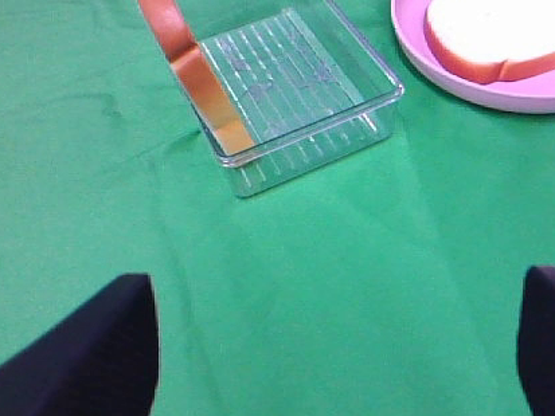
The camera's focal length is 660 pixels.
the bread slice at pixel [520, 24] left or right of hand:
Right.
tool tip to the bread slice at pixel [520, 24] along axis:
40.4 cm.
